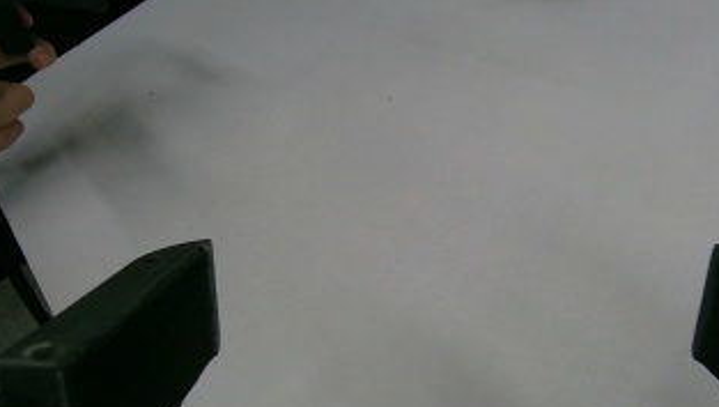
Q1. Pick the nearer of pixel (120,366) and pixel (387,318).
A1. pixel (120,366)

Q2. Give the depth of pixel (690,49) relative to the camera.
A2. 8.9 inches

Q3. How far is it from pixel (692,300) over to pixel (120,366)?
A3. 6.7 inches

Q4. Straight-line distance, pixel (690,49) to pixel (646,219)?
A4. 4.0 inches

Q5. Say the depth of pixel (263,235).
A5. 10.2 inches

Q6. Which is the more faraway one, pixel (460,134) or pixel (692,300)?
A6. pixel (460,134)

